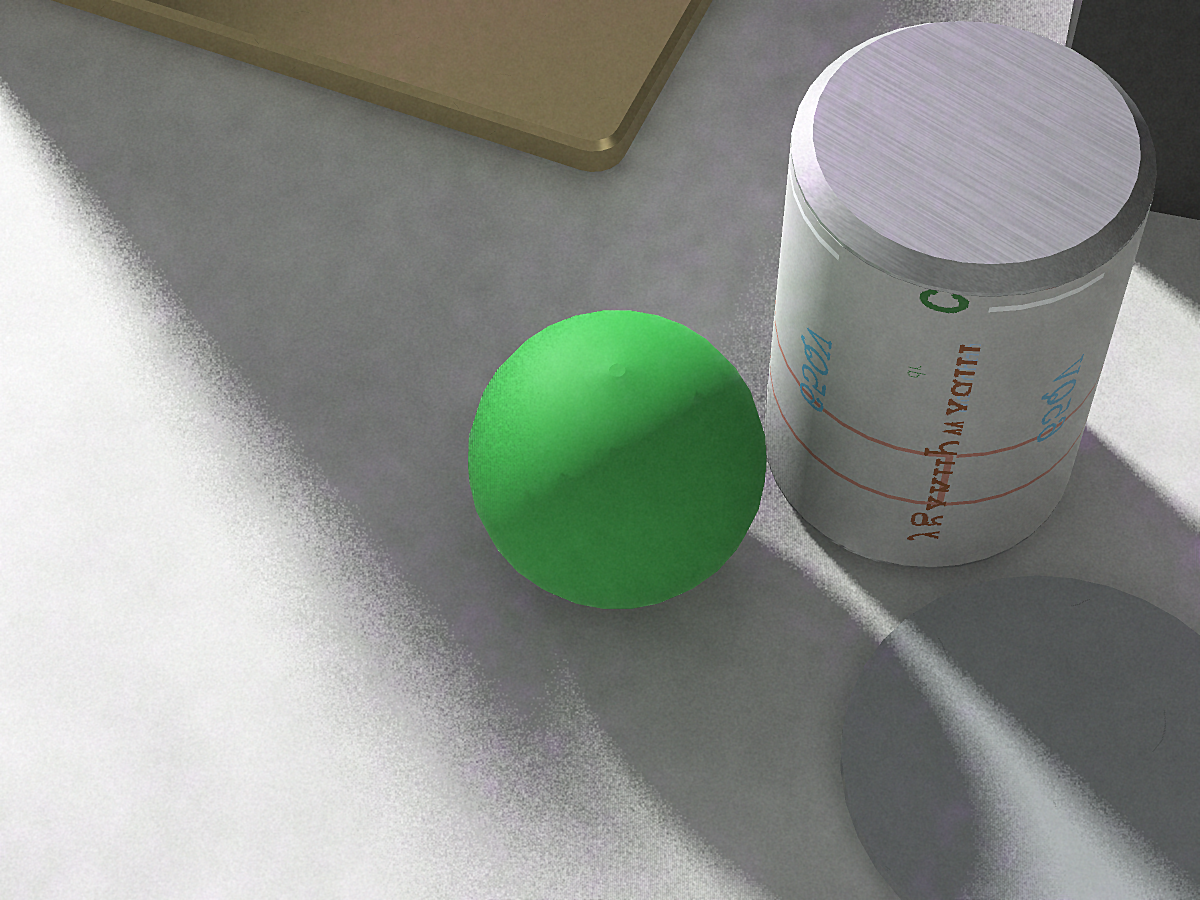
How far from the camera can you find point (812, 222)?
45.1 cm

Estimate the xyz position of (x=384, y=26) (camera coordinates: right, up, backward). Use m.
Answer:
(-0.058, 0.115, -0.610)

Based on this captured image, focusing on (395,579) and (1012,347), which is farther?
(395,579)

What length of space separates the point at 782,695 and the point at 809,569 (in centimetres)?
3.4

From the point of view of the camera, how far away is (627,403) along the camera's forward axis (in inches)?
18.56

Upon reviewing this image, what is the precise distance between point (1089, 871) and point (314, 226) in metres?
0.256

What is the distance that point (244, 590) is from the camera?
52.3 cm

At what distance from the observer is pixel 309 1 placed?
0.615m

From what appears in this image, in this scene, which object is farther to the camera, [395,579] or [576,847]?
[395,579]

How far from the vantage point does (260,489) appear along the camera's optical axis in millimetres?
539

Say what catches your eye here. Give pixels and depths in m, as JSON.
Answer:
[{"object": "can", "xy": [949, 287], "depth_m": 0.437}]

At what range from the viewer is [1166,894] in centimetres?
47.4

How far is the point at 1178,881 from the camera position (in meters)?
0.476

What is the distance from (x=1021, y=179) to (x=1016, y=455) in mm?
68

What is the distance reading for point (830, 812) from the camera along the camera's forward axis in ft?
1.607

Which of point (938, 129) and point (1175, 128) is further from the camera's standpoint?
point (1175, 128)

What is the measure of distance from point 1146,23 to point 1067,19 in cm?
9.3

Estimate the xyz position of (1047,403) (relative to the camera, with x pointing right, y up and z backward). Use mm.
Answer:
(94, 10, -475)
